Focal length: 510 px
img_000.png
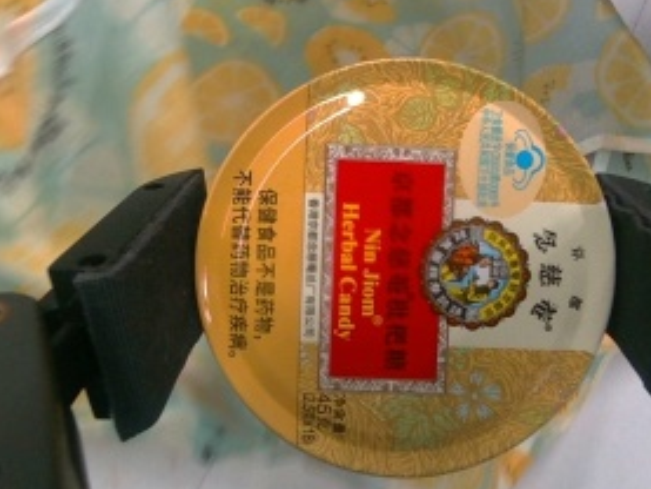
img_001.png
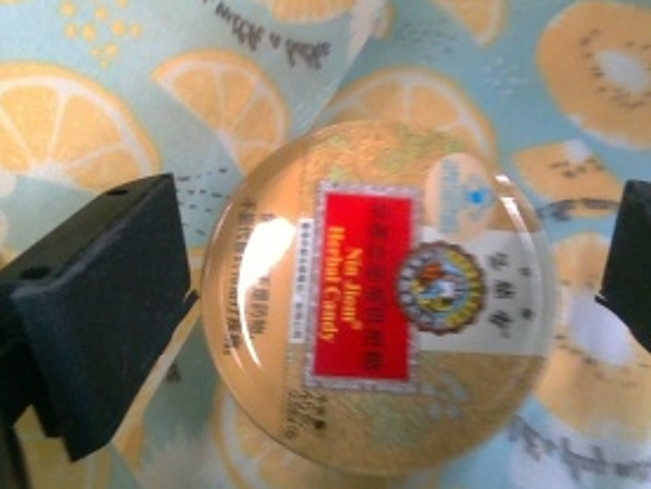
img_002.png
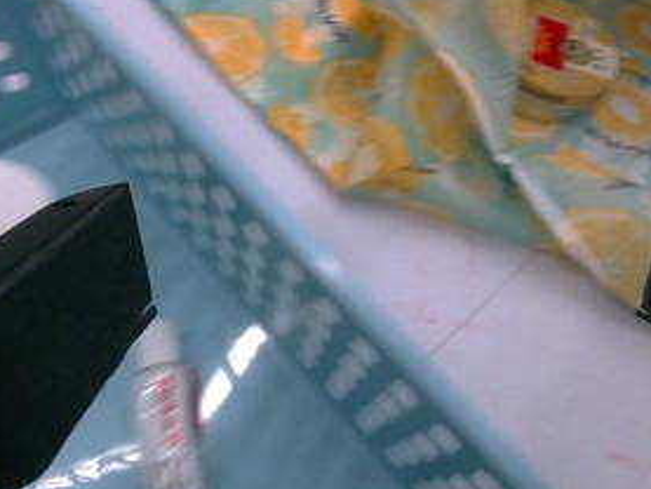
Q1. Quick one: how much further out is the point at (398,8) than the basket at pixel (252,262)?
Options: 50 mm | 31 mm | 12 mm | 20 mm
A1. 50 mm

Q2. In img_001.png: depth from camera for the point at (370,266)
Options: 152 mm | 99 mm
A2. 99 mm

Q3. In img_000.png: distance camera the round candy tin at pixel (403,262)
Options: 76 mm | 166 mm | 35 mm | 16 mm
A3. 76 mm

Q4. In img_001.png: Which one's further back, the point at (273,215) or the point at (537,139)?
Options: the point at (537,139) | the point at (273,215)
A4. the point at (537,139)

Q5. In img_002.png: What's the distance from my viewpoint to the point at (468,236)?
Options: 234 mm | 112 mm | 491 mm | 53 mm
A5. 234 mm

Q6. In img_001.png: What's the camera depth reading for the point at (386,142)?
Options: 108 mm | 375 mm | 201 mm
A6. 108 mm

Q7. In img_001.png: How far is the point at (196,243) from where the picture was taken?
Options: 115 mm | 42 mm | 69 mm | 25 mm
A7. 115 mm

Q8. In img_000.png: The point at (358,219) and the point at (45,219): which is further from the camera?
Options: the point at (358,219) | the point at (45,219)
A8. the point at (45,219)

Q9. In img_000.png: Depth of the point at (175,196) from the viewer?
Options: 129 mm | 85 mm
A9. 85 mm

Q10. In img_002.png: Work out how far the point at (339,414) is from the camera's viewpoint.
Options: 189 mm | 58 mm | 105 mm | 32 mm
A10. 189 mm

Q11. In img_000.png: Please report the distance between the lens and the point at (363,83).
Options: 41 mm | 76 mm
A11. 76 mm

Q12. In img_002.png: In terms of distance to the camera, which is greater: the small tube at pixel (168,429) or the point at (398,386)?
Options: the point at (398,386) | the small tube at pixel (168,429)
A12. the small tube at pixel (168,429)

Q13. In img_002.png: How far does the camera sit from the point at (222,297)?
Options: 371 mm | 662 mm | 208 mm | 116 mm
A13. 208 mm

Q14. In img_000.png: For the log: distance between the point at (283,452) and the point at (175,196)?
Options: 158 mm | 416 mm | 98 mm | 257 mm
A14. 158 mm

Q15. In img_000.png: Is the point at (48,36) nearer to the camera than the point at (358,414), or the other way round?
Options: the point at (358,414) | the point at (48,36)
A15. the point at (358,414)

